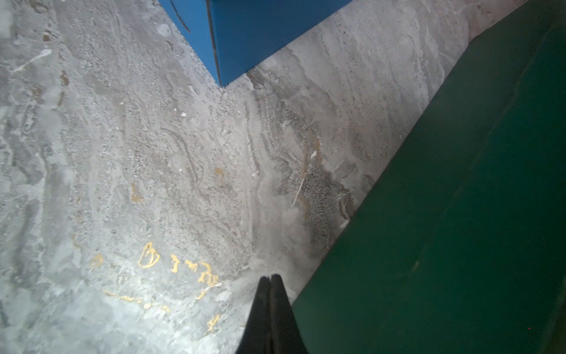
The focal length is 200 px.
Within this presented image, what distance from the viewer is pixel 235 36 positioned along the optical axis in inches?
4.93

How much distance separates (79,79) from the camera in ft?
0.488

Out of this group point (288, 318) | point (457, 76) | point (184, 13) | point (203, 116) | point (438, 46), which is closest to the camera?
point (288, 318)

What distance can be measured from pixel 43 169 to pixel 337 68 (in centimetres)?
24.3

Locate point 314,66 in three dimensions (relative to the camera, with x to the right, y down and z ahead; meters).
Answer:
(0.040, -0.093, 0.181)

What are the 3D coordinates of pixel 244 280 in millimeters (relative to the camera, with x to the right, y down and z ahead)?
(-20, 74, 149)

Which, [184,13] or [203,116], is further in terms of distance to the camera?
[203,116]

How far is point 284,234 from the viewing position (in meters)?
0.157

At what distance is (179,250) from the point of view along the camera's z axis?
144mm

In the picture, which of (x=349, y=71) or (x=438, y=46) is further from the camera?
(x=438, y=46)

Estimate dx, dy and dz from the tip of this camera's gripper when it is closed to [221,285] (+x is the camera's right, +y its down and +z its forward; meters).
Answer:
(-0.038, 0.025, 0.050)

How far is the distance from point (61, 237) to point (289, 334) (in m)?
0.165

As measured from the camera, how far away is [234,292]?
5.76 inches

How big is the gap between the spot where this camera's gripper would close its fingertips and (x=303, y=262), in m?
0.068

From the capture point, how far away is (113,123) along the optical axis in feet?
0.487

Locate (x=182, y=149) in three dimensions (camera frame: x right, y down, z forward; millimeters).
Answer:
(-69, -18, 154)

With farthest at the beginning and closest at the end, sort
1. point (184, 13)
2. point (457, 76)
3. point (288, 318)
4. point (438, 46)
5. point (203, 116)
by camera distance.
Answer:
1. point (438, 46)
2. point (457, 76)
3. point (203, 116)
4. point (184, 13)
5. point (288, 318)

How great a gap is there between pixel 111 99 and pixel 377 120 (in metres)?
0.223

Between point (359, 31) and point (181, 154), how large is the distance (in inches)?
7.85

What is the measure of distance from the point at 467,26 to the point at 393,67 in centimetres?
11.3

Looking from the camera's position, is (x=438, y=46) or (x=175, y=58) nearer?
(x=175, y=58)

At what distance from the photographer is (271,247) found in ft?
0.507

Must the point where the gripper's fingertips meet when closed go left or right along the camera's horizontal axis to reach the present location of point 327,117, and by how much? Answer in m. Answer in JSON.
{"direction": "right", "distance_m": 0.050}

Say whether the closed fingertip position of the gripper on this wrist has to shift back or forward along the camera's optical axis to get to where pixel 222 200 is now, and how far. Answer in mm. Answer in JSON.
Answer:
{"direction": "forward", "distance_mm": 58}

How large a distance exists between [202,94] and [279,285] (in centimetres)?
14.4

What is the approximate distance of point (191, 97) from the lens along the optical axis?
0.160 metres

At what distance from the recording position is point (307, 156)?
0.169 metres
